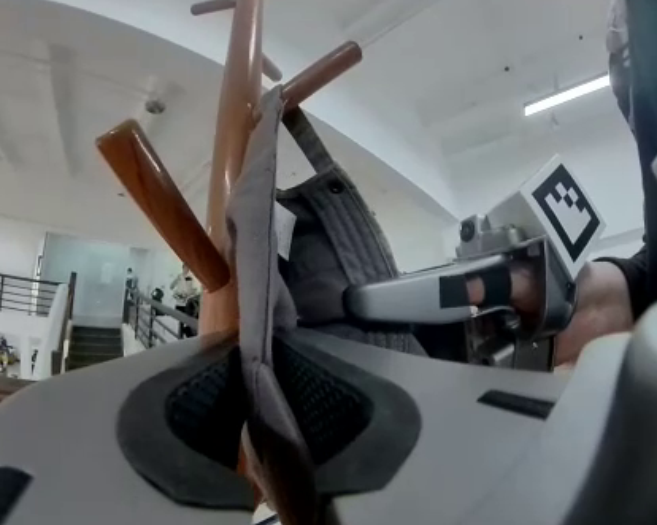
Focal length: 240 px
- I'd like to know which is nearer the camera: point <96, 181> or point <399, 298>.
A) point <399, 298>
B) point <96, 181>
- A
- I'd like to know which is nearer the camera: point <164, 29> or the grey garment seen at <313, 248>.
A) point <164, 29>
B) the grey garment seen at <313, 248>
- B
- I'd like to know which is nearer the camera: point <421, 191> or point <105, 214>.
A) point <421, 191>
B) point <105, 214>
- A
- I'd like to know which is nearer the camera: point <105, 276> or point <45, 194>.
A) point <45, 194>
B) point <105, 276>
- A
